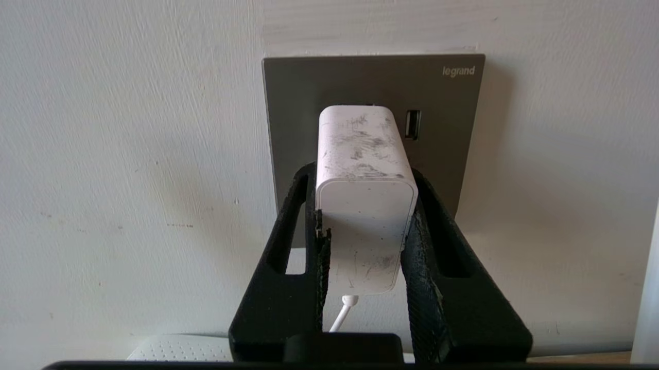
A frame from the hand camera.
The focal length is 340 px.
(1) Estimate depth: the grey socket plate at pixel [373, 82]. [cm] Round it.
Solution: 14 cm
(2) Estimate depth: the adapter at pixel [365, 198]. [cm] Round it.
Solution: 10 cm
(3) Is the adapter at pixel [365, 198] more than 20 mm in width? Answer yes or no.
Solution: Yes
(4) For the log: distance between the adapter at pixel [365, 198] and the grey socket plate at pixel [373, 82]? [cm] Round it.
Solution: 6 cm
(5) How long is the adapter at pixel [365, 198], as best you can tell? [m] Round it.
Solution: 0.07 m
